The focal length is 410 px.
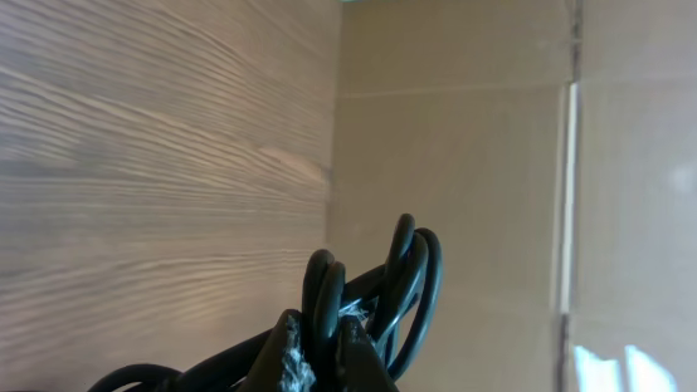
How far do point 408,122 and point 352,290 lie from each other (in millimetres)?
725

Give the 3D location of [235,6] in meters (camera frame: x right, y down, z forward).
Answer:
(-0.158, -0.265, 0.558)

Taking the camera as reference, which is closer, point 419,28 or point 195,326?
point 195,326

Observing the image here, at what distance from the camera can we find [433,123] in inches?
30.58

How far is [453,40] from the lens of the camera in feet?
2.53

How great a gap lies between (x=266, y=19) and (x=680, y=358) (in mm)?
793

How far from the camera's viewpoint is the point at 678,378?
24.17 inches

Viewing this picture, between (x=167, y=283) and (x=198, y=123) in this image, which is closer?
(x=167, y=283)

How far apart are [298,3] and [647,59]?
57.0 centimetres

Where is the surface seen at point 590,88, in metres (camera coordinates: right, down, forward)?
(0.393, -0.175, 0.677)

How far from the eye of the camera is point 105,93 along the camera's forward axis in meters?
0.39

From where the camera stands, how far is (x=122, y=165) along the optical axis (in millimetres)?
409

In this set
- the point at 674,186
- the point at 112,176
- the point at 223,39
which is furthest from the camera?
the point at 674,186

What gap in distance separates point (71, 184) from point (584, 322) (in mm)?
726

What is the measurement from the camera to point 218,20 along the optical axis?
52.8 centimetres

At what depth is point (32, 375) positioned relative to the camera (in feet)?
1.11

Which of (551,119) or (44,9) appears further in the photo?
(551,119)

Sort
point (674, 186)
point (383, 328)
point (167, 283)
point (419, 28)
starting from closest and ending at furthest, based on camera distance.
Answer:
point (383, 328) < point (167, 283) < point (674, 186) < point (419, 28)

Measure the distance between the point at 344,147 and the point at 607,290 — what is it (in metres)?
0.52

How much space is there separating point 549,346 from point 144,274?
621 millimetres

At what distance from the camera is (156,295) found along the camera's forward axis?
0.46 m

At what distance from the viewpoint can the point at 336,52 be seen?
0.86 meters

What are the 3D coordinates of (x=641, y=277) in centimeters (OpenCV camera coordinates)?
(44.1, 12.3, 63.7)
